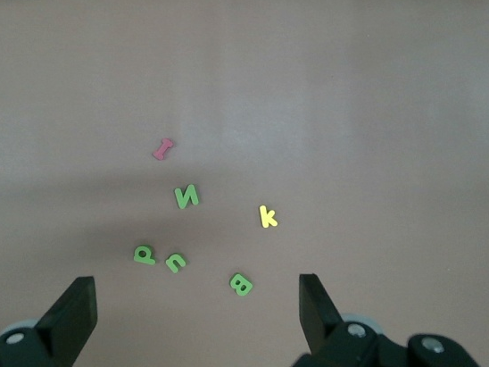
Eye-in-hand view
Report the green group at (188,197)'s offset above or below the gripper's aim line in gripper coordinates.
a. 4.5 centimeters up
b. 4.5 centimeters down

b

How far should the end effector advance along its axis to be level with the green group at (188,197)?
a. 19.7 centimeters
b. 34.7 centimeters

b

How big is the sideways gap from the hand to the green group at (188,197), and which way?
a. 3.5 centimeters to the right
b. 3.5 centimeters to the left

b

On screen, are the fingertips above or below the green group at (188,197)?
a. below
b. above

a

